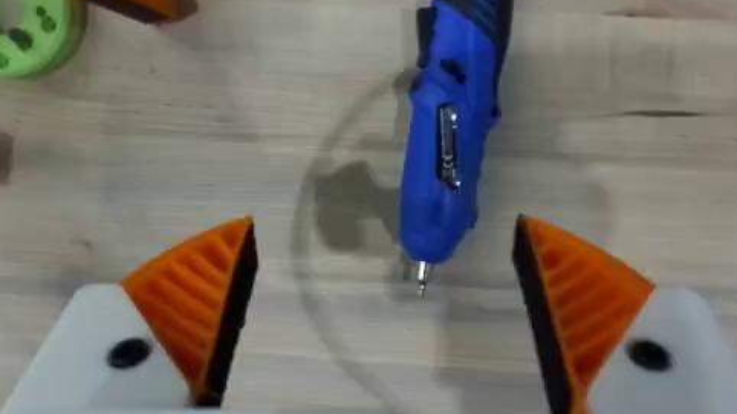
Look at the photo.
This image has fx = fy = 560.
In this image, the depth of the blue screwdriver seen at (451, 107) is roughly 31.6 cm.
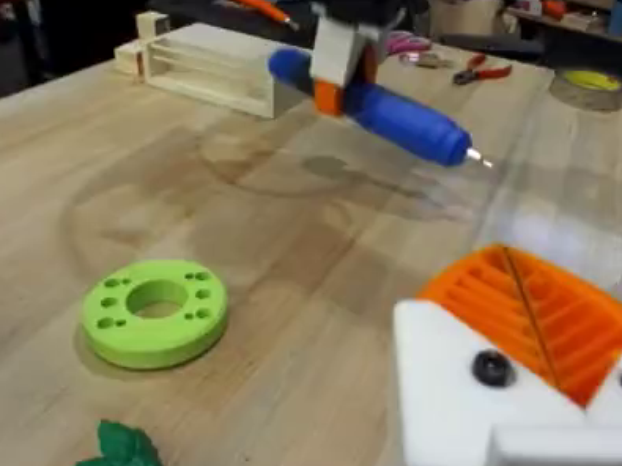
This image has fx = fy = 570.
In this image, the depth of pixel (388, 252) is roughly 46.6 cm.
